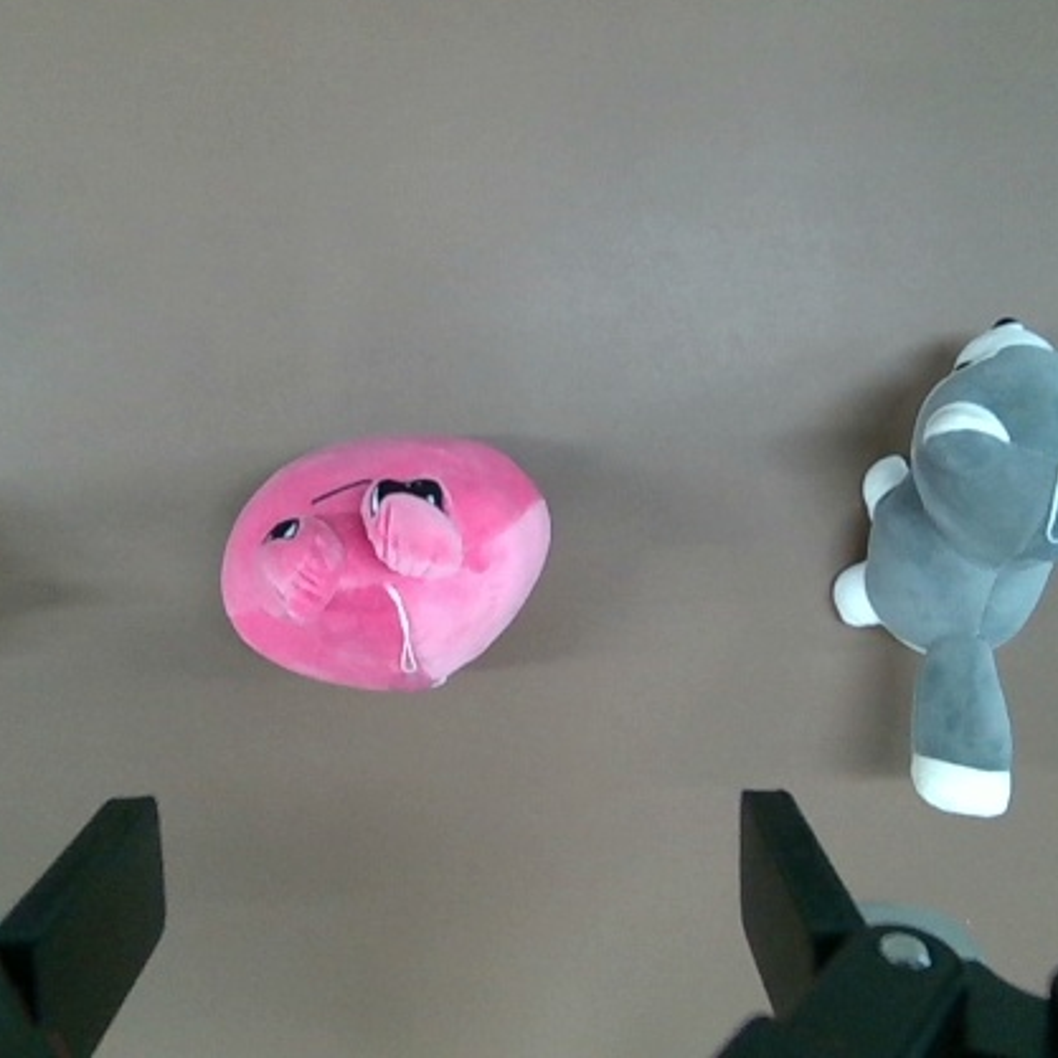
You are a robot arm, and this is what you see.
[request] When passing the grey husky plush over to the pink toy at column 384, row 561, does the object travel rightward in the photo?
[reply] No
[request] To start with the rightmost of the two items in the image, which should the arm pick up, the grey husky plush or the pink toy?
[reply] The grey husky plush
